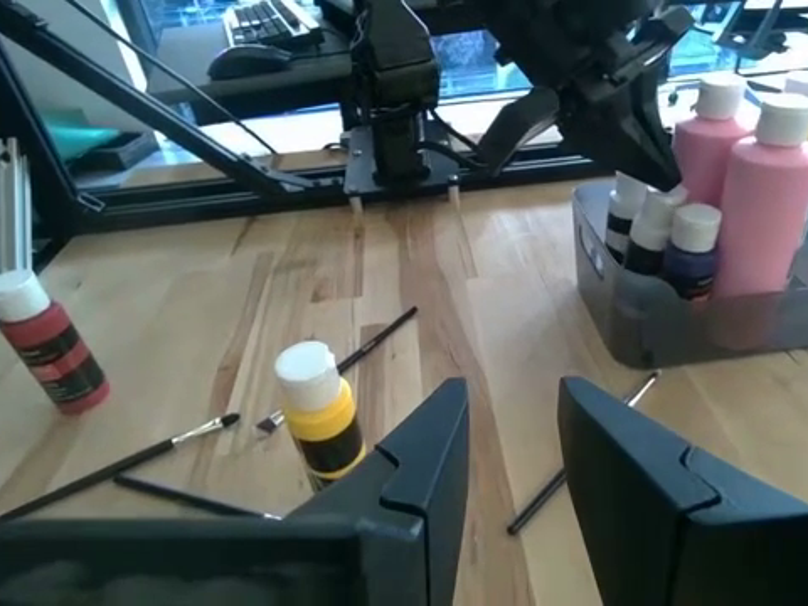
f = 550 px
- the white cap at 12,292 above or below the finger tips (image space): above
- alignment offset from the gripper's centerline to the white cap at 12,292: left 28.0 centimetres / down 4.9 centimetres
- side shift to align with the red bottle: left 27.6 centimetres
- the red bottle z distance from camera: 32.8 centimetres
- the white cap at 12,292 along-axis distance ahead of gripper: 20.2 centimetres
